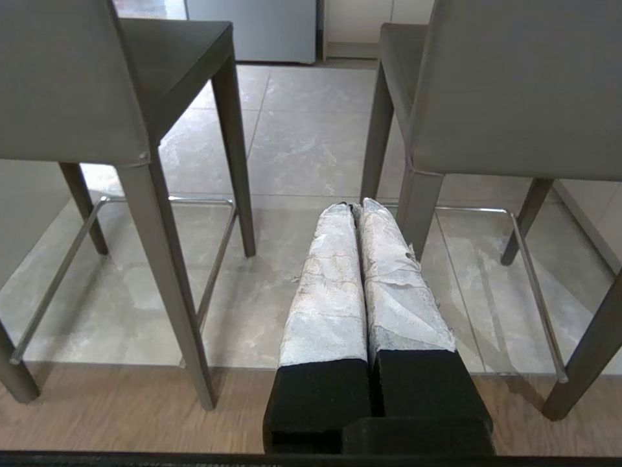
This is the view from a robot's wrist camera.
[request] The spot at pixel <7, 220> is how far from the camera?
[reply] 1038 millimeters.
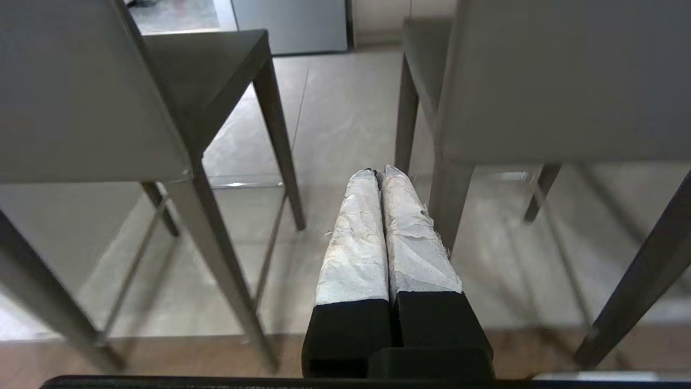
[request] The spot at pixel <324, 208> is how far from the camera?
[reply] 1147 millimeters.
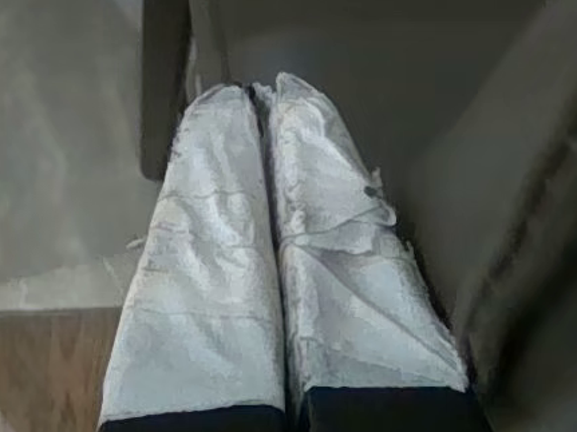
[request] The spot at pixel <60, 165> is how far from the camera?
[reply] 894 millimeters.
